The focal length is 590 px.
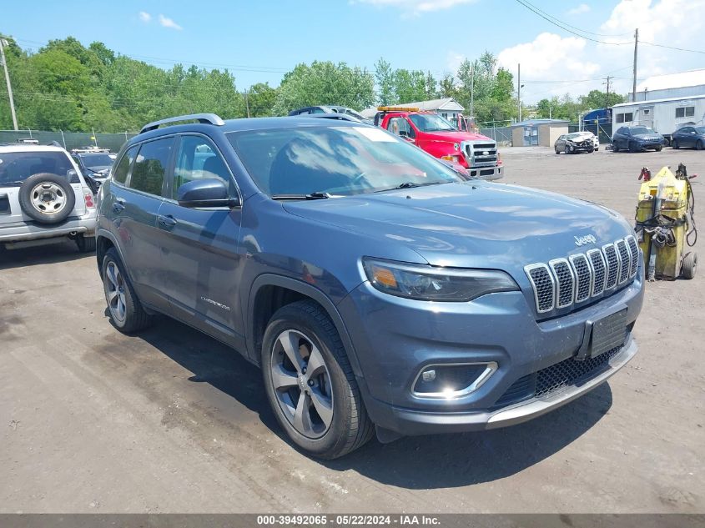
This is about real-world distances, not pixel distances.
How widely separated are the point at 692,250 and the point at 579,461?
5.53 metres

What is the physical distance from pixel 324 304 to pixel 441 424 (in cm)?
79

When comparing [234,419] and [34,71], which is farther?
[34,71]

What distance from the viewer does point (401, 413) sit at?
2.72 m

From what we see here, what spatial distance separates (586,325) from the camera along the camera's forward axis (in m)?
2.89

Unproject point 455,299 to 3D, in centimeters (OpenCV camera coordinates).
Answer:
(46, 16, 264)

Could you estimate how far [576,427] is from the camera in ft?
11.4

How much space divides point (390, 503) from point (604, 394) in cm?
179

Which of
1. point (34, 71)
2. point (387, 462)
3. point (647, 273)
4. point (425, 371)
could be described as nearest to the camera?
point (425, 371)

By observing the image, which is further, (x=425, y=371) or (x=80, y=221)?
(x=80, y=221)

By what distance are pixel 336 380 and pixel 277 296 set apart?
0.74 metres

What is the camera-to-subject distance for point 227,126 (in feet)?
13.6

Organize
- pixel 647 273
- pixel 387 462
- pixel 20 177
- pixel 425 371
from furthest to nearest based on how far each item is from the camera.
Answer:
pixel 20 177 > pixel 647 273 > pixel 387 462 > pixel 425 371

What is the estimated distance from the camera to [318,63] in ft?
196

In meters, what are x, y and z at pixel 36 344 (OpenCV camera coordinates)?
(-2.91, 0.74, 5.42)

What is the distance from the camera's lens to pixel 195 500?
2.96m

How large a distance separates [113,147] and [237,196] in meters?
44.0

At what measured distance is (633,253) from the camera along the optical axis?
3453 millimetres

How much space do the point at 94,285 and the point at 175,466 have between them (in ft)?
17.2

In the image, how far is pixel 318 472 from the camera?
3160 millimetres

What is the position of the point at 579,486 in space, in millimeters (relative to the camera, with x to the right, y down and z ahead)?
(1123, 1102, 2916)

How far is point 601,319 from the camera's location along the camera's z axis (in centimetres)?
297

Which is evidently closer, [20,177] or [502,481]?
[502,481]
